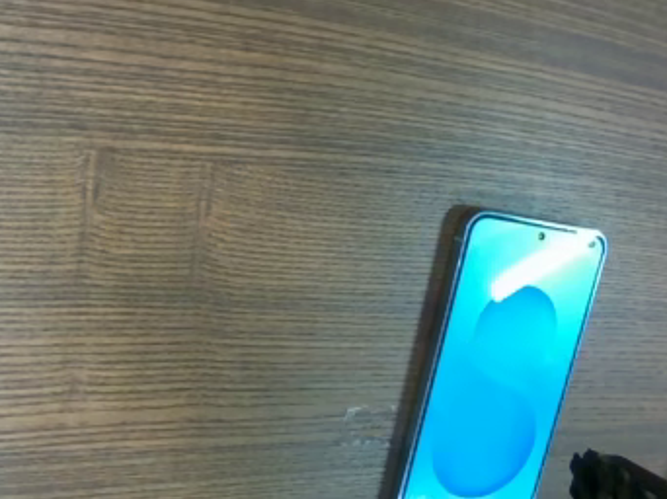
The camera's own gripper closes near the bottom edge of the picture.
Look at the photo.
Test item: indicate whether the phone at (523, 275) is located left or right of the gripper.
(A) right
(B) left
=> A
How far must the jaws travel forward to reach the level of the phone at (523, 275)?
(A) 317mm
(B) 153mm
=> B
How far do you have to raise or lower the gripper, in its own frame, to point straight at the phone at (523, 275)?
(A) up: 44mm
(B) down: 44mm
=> B
